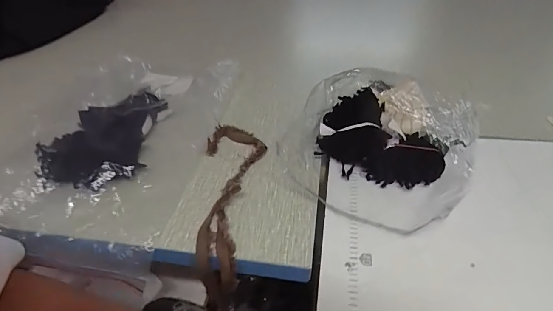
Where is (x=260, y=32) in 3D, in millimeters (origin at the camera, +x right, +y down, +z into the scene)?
(-48, -366, 995)

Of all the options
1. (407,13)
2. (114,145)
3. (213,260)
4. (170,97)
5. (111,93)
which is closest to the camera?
(213,260)

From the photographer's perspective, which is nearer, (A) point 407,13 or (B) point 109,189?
(B) point 109,189

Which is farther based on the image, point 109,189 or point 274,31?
point 274,31

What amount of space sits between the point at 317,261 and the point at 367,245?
1.77 inches

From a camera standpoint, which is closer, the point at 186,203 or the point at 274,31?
the point at 186,203

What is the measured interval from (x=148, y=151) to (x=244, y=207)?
0.496 ft

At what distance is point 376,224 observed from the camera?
0.985 feet

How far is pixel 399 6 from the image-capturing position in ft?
2.976

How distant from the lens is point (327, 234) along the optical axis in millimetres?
302

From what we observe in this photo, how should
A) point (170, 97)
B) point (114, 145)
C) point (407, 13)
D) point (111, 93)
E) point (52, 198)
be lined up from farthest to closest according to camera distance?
point (407, 13) > point (111, 93) > point (170, 97) > point (114, 145) > point (52, 198)

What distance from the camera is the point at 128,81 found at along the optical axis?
0.519 meters

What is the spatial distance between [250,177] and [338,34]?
75.0cm

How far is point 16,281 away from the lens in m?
0.264

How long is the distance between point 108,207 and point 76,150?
0.079 meters

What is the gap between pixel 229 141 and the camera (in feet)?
1.323

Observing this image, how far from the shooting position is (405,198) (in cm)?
31.8

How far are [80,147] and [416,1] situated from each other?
893 millimetres

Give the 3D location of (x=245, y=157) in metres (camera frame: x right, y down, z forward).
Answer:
(-0.036, 0.003, 0.381)

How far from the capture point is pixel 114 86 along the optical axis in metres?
0.524

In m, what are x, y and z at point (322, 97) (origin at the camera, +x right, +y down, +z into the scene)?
(0.047, -0.060, 0.342)

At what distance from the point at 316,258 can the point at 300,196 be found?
70 millimetres

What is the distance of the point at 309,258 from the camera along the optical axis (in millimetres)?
286
